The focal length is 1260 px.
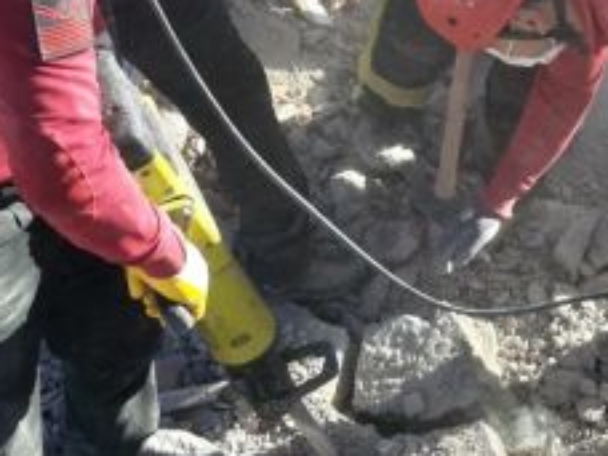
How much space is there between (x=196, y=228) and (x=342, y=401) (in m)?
1.06

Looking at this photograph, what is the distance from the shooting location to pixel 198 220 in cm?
341

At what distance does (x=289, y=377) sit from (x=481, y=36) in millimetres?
1301

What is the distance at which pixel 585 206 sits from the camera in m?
4.73

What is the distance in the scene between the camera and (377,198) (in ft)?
15.7

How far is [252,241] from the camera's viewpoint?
14.6 ft

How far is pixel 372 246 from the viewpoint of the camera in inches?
183

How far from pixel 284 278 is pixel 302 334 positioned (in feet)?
0.82

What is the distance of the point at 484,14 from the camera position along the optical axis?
126 inches

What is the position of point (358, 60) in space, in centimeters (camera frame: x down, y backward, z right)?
(-70, -522, 23)

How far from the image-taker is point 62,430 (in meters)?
4.16

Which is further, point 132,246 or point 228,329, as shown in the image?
point 228,329

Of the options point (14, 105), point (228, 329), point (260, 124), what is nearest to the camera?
point (14, 105)

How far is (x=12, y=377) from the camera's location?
319 centimetres

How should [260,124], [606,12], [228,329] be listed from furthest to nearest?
[260,124], [228,329], [606,12]

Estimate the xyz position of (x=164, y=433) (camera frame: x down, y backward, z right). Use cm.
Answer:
(64, -405, -43)

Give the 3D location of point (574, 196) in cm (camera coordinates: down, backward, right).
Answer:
(-12, -485, 106)

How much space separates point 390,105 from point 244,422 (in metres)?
1.43

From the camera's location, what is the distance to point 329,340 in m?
4.25

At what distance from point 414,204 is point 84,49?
2.31 m

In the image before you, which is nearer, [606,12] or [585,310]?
[606,12]

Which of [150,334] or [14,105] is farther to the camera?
[150,334]

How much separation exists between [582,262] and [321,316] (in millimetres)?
955
